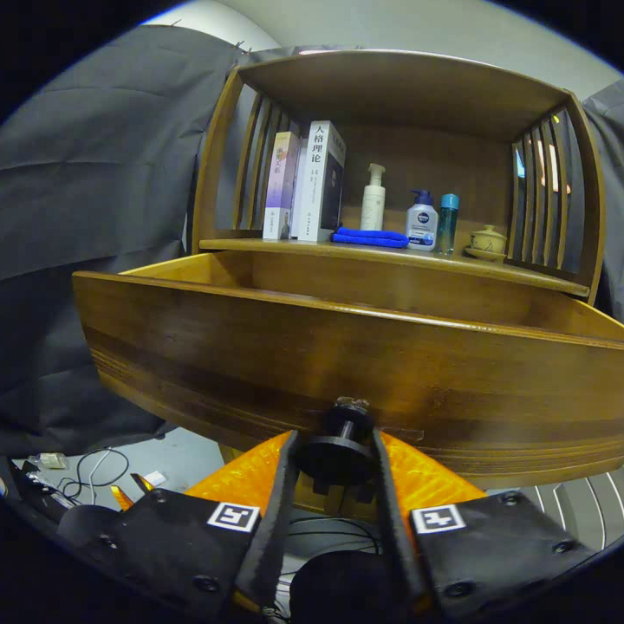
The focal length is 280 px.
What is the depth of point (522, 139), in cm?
39.5
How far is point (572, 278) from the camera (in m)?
0.29
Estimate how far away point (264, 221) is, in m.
0.45
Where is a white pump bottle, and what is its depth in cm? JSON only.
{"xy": [373, 200], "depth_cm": 49.7}
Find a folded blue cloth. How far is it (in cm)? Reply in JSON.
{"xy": [370, 237], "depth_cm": 46.9}
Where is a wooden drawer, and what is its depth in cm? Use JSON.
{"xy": [380, 364], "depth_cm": 13.7}
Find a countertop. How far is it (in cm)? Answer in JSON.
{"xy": [525, 274], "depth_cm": 28.1}
